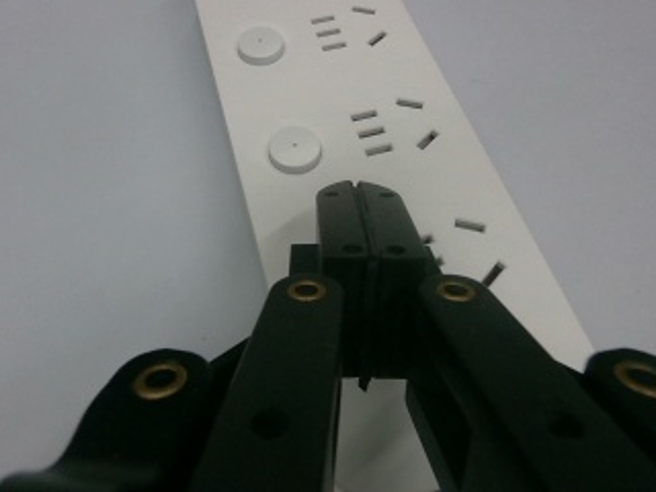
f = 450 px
Checking: how far is the point at (634, 50) from my camera right now?
around 18.6 cm
Find the distance between the point at (560, 134) and the camera.
around 16.7 cm
how far away is the point at (103, 160) from the camera in this shot
around 16.0 cm
how far away is the point at (425, 345) from the camera in this shot
around 7.6 cm
